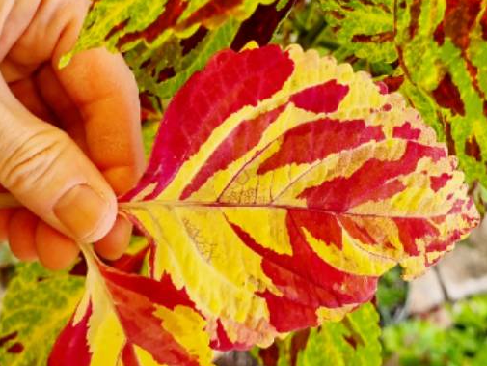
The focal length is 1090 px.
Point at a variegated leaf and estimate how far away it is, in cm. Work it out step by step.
Location: (292, 191)
Endpoints: (121, 209), (460, 177)
Apparent size = sqrt((460 - 121)**2 + (209 - 177)**2) = 341 px
True size ~ 11.0 cm
Depth = focal length * true size / apparent size = 1090 * 11.0 / 341 = 35.2 cm
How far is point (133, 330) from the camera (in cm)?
35.3
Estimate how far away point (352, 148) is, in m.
0.35
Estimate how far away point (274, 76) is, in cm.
34.9
